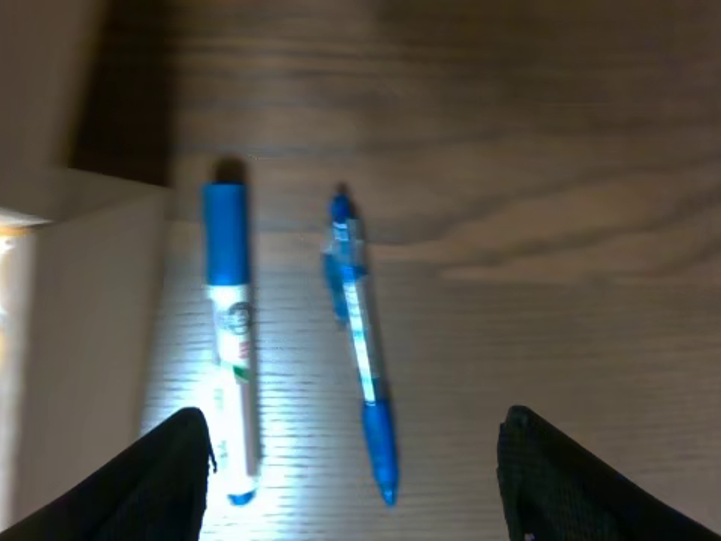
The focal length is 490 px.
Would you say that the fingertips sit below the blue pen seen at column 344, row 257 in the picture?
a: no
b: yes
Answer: b: yes
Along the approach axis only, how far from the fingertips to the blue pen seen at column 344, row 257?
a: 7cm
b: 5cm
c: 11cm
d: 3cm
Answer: c: 11cm
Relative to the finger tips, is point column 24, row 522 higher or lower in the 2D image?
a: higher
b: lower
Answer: b: lower
